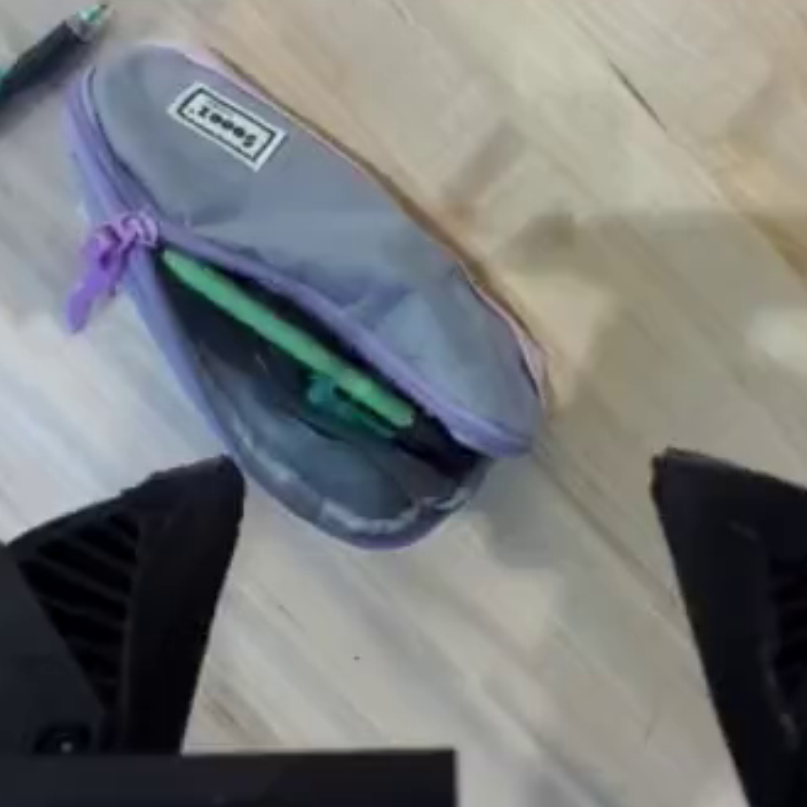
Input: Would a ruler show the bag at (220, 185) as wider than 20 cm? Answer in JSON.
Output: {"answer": false}
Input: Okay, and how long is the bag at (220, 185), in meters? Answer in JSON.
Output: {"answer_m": 0.200}
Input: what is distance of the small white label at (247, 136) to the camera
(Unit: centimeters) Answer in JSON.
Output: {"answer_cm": 33.3}
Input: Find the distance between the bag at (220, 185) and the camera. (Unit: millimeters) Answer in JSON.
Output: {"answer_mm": 320}
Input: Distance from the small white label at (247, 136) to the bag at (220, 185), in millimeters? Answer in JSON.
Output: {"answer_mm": 26}
